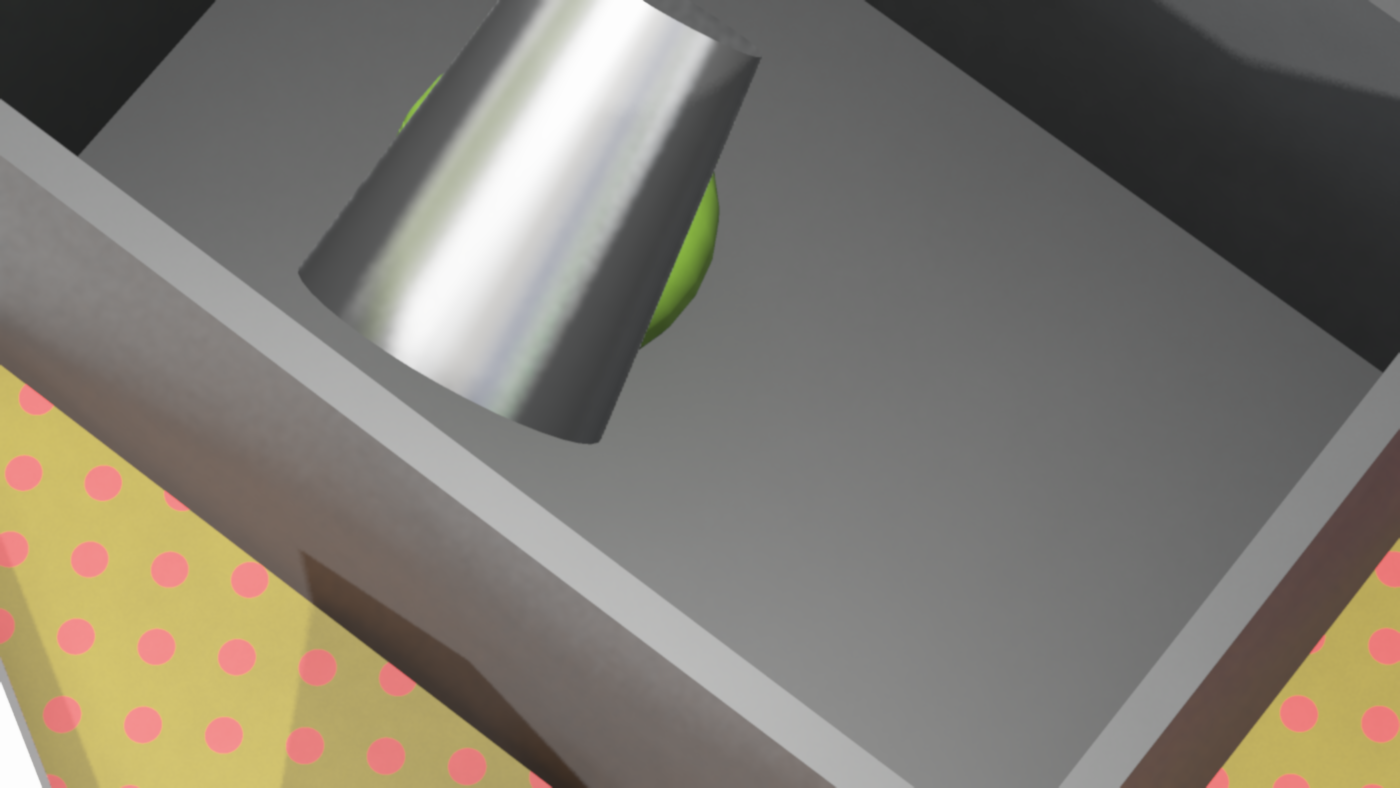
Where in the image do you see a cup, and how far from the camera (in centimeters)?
(539, 204), 103.3 centimeters

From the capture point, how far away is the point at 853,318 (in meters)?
1.166

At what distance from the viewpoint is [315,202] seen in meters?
1.174

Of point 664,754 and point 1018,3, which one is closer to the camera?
point 664,754

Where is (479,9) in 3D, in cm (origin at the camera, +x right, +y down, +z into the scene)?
(-5.1, -8.9, 119.0)

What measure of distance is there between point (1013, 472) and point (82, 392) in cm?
20.8

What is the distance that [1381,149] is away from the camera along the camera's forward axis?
1.064 m

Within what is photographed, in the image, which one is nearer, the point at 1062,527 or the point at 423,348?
the point at 423,348

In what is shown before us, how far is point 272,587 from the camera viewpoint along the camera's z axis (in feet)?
3.764

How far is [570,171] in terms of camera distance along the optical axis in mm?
1033

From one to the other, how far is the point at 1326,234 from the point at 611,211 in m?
0.175

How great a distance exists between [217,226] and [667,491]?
0.396 ft

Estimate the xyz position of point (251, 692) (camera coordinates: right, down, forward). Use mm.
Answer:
(-99, 66, 1139)

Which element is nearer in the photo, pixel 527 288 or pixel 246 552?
pixel 527 288

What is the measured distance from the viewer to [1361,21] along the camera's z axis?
1021 millimetres

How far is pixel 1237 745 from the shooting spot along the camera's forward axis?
113.3 cm

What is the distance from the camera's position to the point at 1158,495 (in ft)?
3.782

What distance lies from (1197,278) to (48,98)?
262mm
